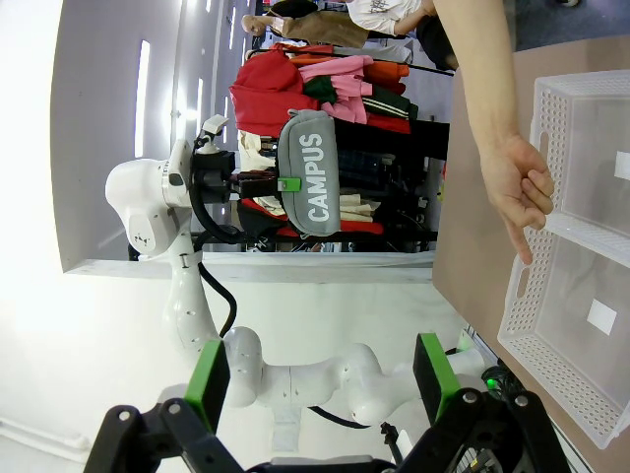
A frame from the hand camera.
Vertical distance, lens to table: 44.3 centimeters
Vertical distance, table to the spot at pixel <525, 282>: 4.9 centimeters
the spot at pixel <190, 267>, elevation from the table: 59.9 centimeters
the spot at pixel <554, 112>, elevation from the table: 3.8 centimeters
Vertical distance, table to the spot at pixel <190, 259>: 59.8 centimeters
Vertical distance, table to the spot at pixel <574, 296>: 0.0 centimeters
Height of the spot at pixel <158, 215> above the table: 64.4 centimeters
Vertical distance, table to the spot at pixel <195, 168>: 57.1 centimeters
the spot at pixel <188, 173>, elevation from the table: 58.2 centimeters
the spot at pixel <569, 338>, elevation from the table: 0.0 centimeters
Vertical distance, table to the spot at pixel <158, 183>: 63.9 centimeters
